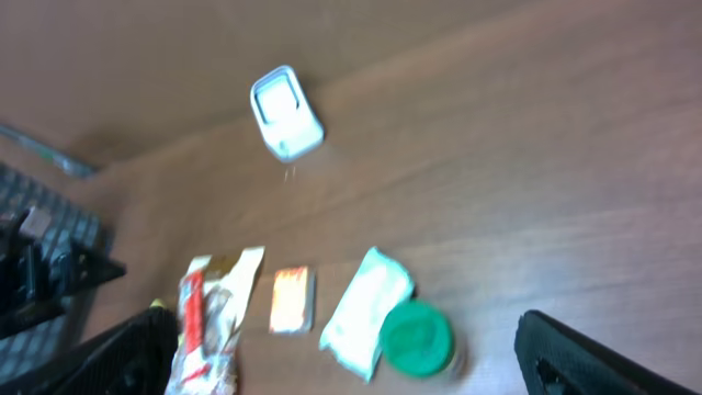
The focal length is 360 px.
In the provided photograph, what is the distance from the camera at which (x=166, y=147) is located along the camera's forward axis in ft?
2.73

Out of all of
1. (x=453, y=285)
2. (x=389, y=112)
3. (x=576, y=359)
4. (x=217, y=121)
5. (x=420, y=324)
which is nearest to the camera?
(x=576, y=359)

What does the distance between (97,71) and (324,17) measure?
47.1 cm

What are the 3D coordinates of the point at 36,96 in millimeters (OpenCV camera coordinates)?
(-668, -215, 757)

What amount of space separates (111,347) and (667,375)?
40.1cm

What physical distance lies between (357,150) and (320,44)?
0.700ft

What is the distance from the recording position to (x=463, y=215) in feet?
1.43

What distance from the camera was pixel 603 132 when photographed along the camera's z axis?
15.93 inches

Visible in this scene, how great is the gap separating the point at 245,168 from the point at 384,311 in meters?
0.40

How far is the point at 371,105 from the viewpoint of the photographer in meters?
0.59

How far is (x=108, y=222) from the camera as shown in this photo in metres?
0.80

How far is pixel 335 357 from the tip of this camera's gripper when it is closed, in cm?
36.6

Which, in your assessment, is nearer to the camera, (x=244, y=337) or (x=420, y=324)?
(x=420, y=324)

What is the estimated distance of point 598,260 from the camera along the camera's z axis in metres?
0.35

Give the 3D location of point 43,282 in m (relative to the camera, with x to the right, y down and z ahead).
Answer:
(-0.325, 0.092, 0.376)

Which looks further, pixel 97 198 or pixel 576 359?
pixel 97 198

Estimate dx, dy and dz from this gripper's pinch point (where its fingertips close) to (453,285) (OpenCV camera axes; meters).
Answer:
(0.120, 0.066, 0.307)

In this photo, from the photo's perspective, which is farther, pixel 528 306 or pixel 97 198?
pixel 97 198

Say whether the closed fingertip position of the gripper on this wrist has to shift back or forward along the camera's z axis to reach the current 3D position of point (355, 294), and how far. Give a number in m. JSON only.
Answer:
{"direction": "forward", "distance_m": 0.325}

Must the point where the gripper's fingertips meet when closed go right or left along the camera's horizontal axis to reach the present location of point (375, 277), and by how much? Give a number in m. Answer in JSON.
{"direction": "right", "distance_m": 0.033}

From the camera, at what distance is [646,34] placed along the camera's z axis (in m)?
0.43

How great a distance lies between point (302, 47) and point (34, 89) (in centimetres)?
59.0

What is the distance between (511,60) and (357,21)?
25.0 cm

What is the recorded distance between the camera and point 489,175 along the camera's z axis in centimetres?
44.3

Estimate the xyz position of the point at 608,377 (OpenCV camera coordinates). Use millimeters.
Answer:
(46, 32, 62)

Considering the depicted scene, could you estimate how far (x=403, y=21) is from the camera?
578 mm

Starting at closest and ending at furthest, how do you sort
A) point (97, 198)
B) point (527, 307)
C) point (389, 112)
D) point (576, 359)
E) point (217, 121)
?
point (576, 359), point (527, 307), point (389, 112), point (217, 121), point (97, 198)
